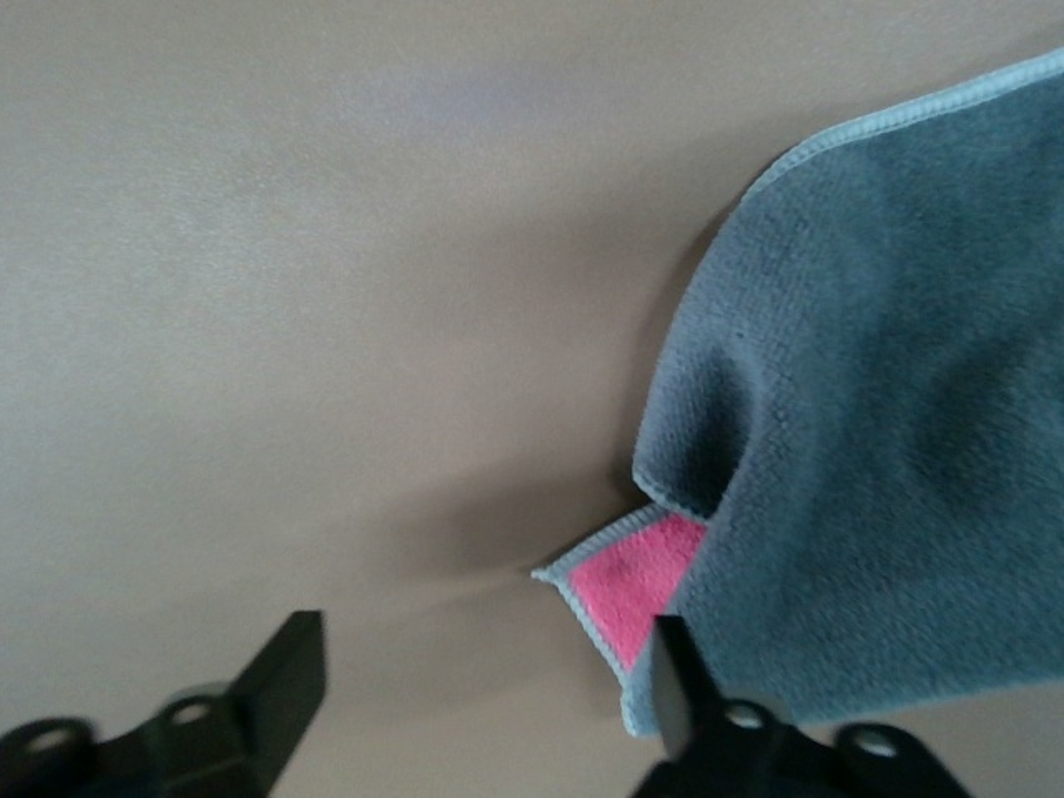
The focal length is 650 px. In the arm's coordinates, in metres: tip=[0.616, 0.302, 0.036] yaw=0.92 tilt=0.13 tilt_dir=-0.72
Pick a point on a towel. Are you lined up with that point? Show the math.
Towel: pixel (848, 469)
Spot straight below the gripper: (500, 569)
Error right in the image ≈ 0.087 m
Error up in the image ≈ 0.042 m
Image right, in the arm's axes = (cos(yaw), sin(yaw)) = (cos(0.92), sin(0.92)) = (0.606, 0.796)
Image up, in the arm's axes = (-sin(yaw), cos(yaw)) = (-0.796, 0.606)
Move = error right * image right + error up * image up = 0.087 * (0.606, 0.796) + 0.042 * (-0.796, 0.606) = (0.019, 0.095) m
Target = tip + move = (0.616, 0.302) + (0.019, 0.095) = (0.635, 0.397) m
Distance to move = sqrt(0.019^2 + 0.095^2) = 0.097 m
Lined up (within 0.02 m)? 0.097 >= 0.02, so no
